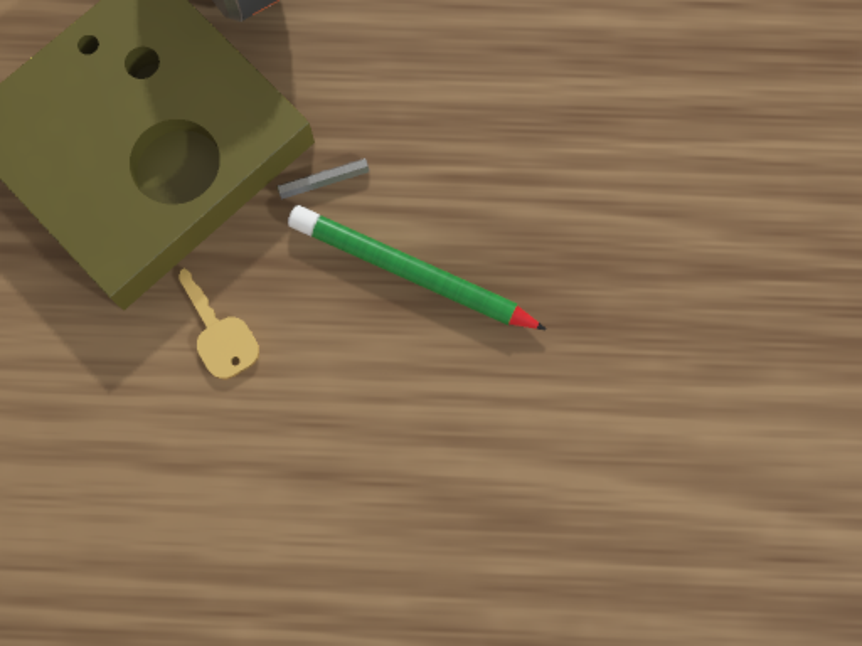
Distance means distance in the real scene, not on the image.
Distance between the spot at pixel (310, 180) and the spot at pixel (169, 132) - 68 mm
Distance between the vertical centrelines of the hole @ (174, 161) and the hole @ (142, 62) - 50 mm
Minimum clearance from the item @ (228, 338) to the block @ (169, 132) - 4 mm
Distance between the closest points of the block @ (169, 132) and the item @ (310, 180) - 5 mm
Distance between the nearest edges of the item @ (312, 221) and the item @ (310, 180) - 7 mm
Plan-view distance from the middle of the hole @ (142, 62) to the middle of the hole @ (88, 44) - 26 mm
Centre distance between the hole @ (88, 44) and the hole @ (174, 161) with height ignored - 69 mm
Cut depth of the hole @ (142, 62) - 19 mm
